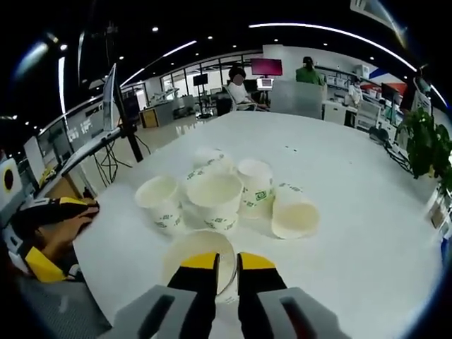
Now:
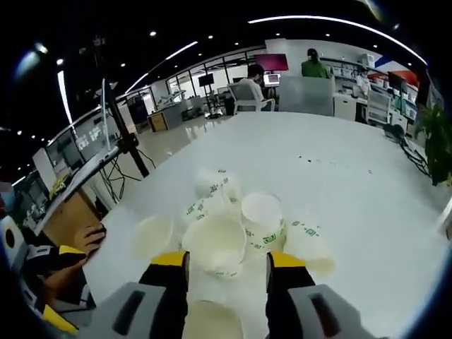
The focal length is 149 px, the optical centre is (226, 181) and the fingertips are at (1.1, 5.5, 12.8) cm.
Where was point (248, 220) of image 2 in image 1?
[244, 175]
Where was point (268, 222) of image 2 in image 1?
[261, 178]
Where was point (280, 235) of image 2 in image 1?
[269, 195]
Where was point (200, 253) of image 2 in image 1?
[203, 199]
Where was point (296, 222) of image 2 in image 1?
[283, 183]
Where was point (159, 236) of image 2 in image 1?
[163, 191]
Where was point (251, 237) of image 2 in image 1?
[245, 193]
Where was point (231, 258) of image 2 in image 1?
[229, 204]
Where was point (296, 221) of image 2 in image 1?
[283, 183]
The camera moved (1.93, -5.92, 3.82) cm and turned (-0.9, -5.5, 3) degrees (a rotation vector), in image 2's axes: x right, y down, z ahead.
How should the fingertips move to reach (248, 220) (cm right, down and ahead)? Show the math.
Match in image 1: (244, 175)
Lens distortion: small
Without the rotation = (244, 175) rotated by (0.9, 5.5, -3) degrees = (258, 171)
Disparity in y = 171 − 220 = -49 px
Pixels from centre = 171 − 181 = -10 px
Depth = (focal length × move down − pixels from centre × move ahead) ÷ disparity = (149 × (-5.92) − (-10) × 3.82) ÷ (-49) = (-882.08 − (-38.2)) ÷ (-49) = -843.88 ÷ (-49) = 17.2 cm
Right of the camera ≈ 2.6 cm
Down from the camera ≈ 4.7 cm
From the fingertips = (right, down, depth) − fingertips = (2.6, 4.7, 17.2) − (1.1, 5.5, 12.8) = (1.5, -0.8, 4.4) cm
Is that point where the fingertips would close? no
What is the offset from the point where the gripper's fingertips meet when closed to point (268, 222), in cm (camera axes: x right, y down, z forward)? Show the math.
Match in image 1: (261, 178)
Lens distortion: small
Without the rotation = (261, 178) rotated by (0.9, 5.5, -3) degrees = (276, 173)
Disparity in y = 173 − 222 = -49 px
Pixels from centre = 173 − 181 = -8 px
Depth = (focal length × move down − pixels from centre × move ahead) ÷ disparity = (149 × (-5.92) − (-8) × 3.82) ÷ (-49) = (-882.08 − (-30.56)) ÷ (-49) = -851.52 ÷ (-49) = 17.4 cm
Right of the camera ≈ 5.2 cm
Down from the camera ≈ 5.2 cm
From the fingertips = (right, down, depth) − fingertips = (5.2, 5.2, 17.4) − (1.1, 5.5, 12.8) = (4.1, -0.3, 4.6) cm
Is that point where the fingertips would close? no
